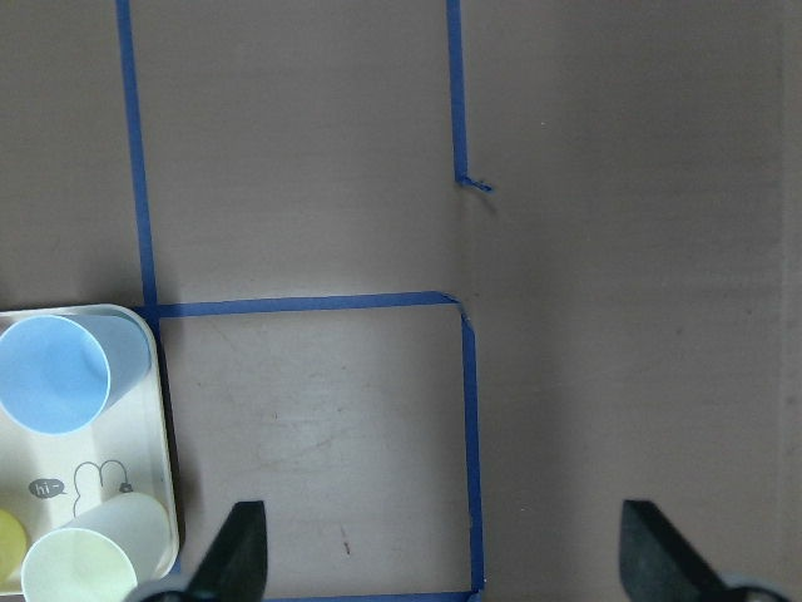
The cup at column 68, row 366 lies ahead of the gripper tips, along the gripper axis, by 26.7 centimetres.
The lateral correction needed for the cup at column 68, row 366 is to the left.
